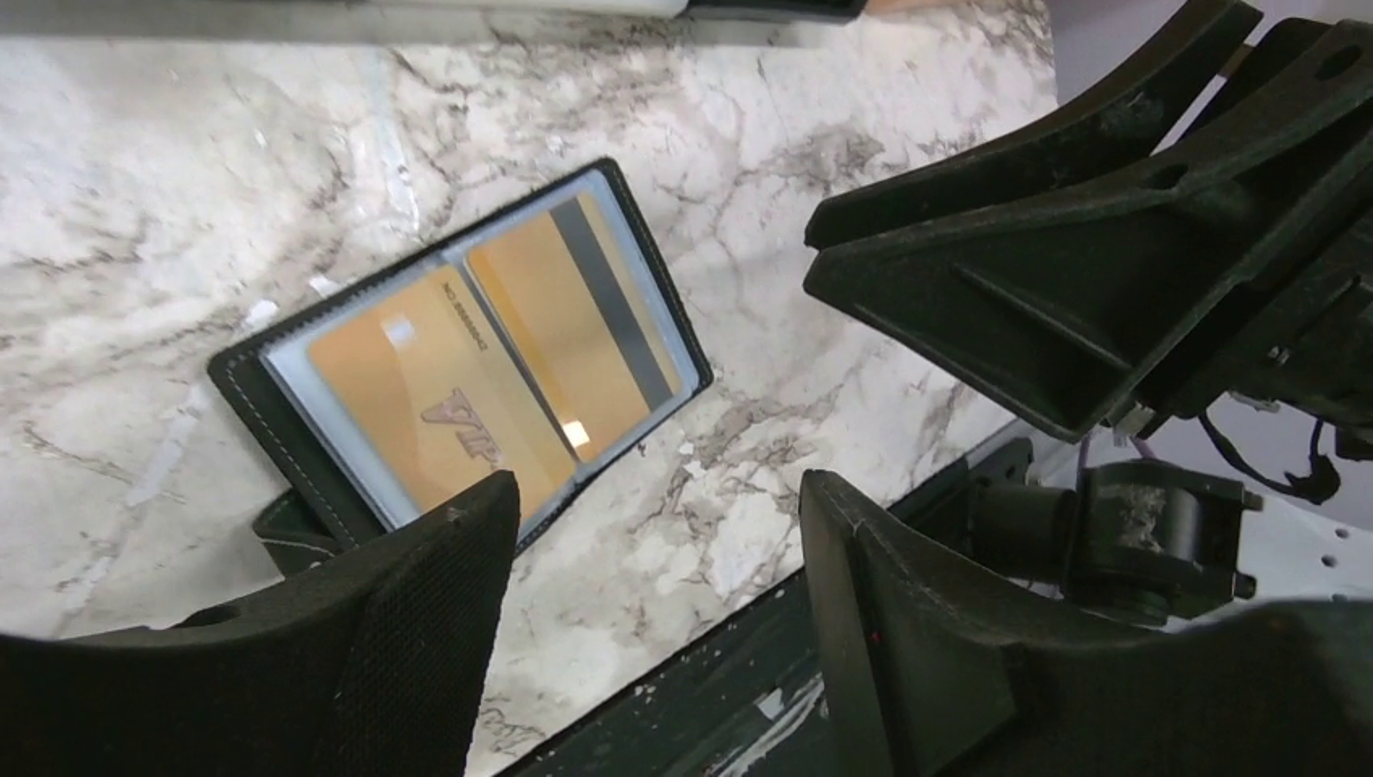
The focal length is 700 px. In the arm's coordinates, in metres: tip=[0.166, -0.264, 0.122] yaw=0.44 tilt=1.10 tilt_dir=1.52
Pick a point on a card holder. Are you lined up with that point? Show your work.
Card holder: pixel (321, 518)
Where the gripper would land, going straight down: (449, 461)
Offset right in the image ≈ -0.036 m
Offset up in the image ≈ -0.015 m
Image right, in the arm's axes = (cos(yaw), sin(yaw)) = (cos(0.44), sin(0.44)) = (0.905, 0.426)
Image up, in the arm's axes = (-sin(yaw), cos(yaw)) = (-0.426, 0.905)
Move = offset right × image right + offset up × image up = -0.036 × (0.905, 0.426) + (-0.015) × (-0.426, 0.905) = (-0.026, -0.029) m
Goal = tip + move = (0.166, -0.264) + (-0.026, -0.029) = (0.140, -0.293) m
Distance to move = √((-0.026)² + (-0.029)²) = 0.039 m
Lined up (within 0.02 m)? 0.039 ≥ 0.02, so no
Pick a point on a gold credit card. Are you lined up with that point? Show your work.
Gold credit card: pixel (416, 368)
Where the gripper would land, going straight down: (449, 461)
Offset right in the image ≈ -0.011 m
Offset up in the image ≈ 0.029 m
Image right, in the arm's axes = (cos(yaw), sin(yaw)) = (cos(0.44), sin(0.44)) = (0.905, 0.426)
Image up, in the arm's axes = (-sin(yaw), cos(yaw)) = (-0.426, 0.905)
Move = offset right × image right + offset up × image up = -0.011 × (0.905, 0.426) + 0.029 × (-0.426, 0.905) = (-0.022, 0.022) m
Goal = tip + move = (0.166, -0.264) + (-0.022, 0.022) = (0.144, -0.242) m
Distance to move = √((-0.022)² + 0.022²) = 0.031 m
Lined up (within 0.02 m)? 0.031 ≥ 0.02, so no
